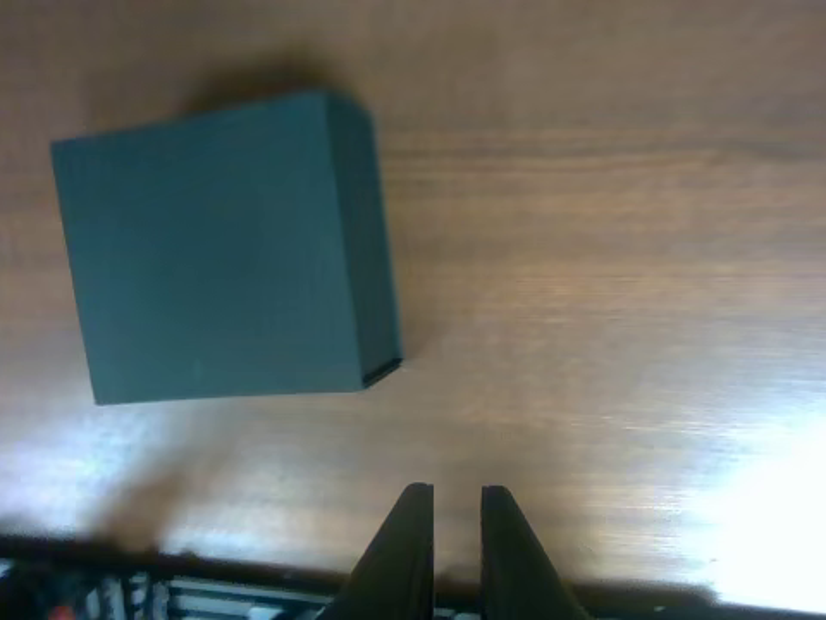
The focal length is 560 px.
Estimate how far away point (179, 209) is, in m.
0.356
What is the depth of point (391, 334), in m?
0.406
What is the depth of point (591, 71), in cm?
37.3
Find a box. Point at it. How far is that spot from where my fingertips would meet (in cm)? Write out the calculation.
Where the fingertips would meet: pixel (455, 513), depth: about 9.5 cm
Box: pixel (222, 209), depth: about 35.0 cm
Forward = object depth - fingertip depth = 35.0 - 9.5 = 25.5 cm
Right of the fingertips: about -14.6 cm
Down from the fingertips: about -9.7 cm
Total distance = sqrt(forward^2 + right^2 + down^2) = sqrt(25.5^2 + (-14.6)^2 + (-9.7)^2) = 30.9 cm
